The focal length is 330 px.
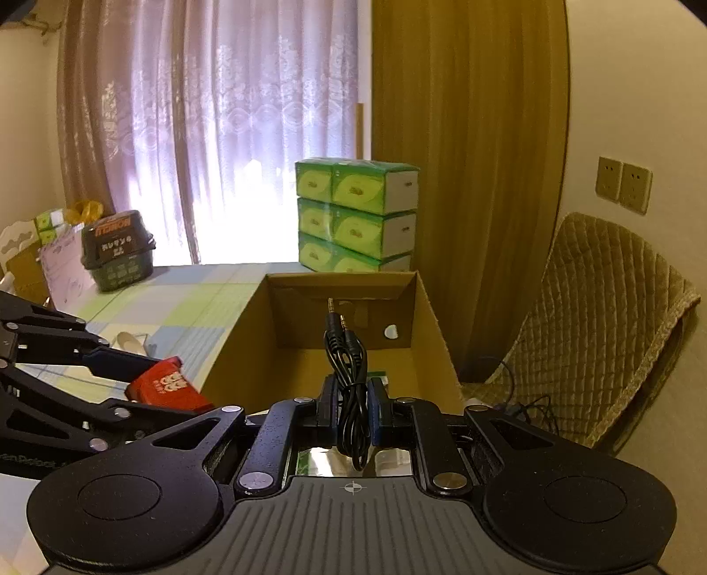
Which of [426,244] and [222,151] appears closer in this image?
[426,244]

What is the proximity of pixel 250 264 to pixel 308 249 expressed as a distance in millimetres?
166

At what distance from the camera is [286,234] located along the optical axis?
1.572 meters

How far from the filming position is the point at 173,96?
1.175 metres

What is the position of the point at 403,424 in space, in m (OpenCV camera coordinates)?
(0.016, 0.035, 0.096)

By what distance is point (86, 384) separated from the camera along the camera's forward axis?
41.3cm

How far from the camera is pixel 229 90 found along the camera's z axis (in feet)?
4.039

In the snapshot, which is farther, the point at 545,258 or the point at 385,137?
the point at 545,258

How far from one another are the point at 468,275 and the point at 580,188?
37.4cm

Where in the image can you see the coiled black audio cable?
[349, 376]

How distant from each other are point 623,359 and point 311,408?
1.901 feet

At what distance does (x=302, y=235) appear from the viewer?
2.399 ft

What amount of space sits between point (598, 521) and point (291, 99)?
1600mm

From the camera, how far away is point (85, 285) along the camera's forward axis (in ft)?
3.891

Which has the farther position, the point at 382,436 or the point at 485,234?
the point at 485,234

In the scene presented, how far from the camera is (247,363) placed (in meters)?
0.367

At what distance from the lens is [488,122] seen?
628 millimetres

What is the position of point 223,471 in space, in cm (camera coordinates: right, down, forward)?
(-2.9, 3.7, 6.5)
